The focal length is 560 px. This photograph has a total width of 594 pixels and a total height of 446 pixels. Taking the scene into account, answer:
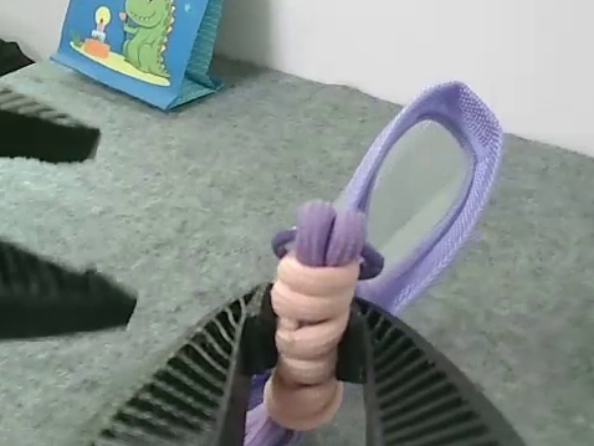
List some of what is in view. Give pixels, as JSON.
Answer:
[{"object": "zipper pull cord", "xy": [313, 283]}, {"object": "pouch", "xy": [435, 155]}]

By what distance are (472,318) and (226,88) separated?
1.260ft

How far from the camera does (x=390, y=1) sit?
512 millimetres

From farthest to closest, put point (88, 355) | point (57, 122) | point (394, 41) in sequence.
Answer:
point (394, 41), point (88, 355), point (57, 122)

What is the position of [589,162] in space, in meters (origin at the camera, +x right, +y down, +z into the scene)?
(0.254, -0.053, 0.466)

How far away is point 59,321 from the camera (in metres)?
0.134

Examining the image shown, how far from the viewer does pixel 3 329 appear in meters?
0.132

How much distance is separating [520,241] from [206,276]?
0.225 meters

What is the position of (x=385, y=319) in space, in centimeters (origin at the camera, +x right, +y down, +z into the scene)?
(1.8, 2.0, 11.5)

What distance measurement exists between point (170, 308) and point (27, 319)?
0.245 meters

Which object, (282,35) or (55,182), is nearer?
(55,182)

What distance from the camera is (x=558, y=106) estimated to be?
0.471 meters

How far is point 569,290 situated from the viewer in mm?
360

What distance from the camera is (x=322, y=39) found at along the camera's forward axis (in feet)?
1.900

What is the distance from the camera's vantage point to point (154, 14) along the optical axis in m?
0.570

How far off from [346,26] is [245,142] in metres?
0.159

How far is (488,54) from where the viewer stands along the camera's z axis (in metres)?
0.483

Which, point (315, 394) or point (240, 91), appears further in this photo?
point (240, 91)
